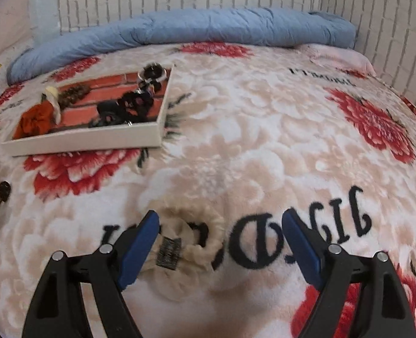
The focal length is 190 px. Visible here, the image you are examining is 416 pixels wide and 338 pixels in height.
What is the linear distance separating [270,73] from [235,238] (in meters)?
0.413

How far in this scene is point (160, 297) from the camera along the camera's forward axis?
4.38 inches

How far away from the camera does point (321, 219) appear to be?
151 mm

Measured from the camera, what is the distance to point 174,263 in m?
0.120

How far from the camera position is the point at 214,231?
12.8 cm

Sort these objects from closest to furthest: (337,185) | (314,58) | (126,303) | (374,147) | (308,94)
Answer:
1. (126,303)
2. (337,185)
3. (374,147)
4. (308,94)
5. (314,58)

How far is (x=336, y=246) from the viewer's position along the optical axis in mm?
67

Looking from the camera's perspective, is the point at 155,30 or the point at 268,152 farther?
the point at 155,30

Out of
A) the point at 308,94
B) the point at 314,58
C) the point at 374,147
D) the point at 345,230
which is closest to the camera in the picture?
the point at 345,230

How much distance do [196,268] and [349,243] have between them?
0.143 metres

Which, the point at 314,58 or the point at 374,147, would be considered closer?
the point at 374,147

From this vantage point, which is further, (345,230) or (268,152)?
(268,152)

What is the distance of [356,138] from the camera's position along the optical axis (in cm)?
24.0

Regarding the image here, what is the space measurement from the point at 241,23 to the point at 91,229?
84.8 centimetres

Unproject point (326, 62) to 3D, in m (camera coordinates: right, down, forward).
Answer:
(0.491, -0.443, 0.569)

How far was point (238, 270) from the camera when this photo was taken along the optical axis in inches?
5.01

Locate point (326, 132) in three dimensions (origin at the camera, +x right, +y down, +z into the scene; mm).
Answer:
(184, -56, 245)

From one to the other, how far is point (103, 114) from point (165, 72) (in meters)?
0.185

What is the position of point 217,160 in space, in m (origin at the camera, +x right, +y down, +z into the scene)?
(0.011, -0.009, 0.208)

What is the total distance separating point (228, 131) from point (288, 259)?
17.0cm

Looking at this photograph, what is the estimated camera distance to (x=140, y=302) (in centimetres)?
10.7

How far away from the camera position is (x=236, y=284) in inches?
4.72

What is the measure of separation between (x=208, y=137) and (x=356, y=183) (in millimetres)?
202
